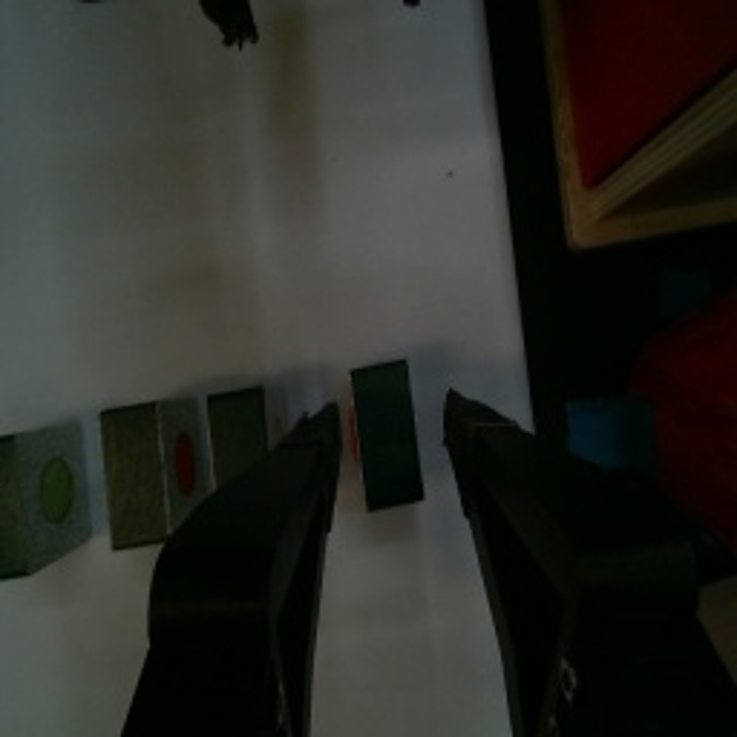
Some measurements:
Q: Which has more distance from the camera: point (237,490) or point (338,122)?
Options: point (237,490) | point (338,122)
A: point (338,122)
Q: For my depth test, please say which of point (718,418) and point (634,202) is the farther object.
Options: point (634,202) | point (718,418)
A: point (634,202)
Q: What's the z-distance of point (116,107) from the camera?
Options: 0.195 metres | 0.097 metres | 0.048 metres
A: 0.195 metres
